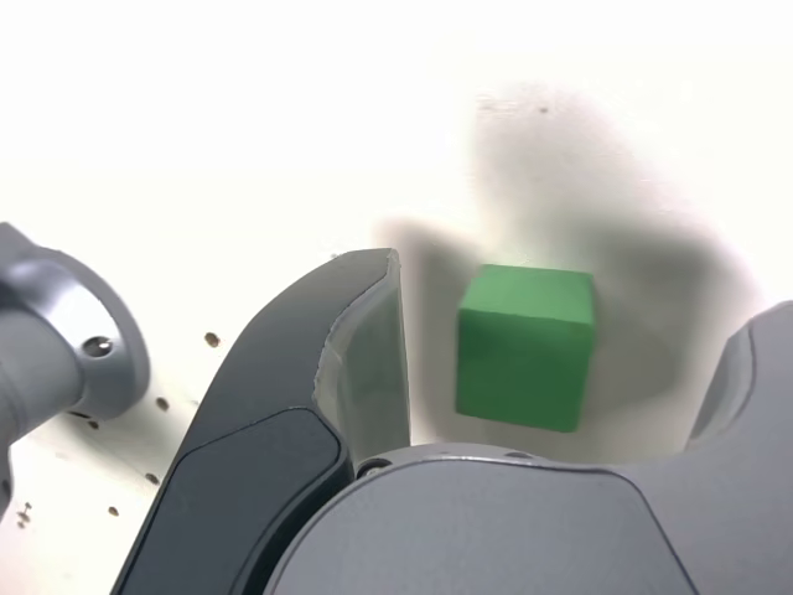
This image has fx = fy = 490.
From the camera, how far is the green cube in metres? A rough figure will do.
0.14
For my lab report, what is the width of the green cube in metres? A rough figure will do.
0.04
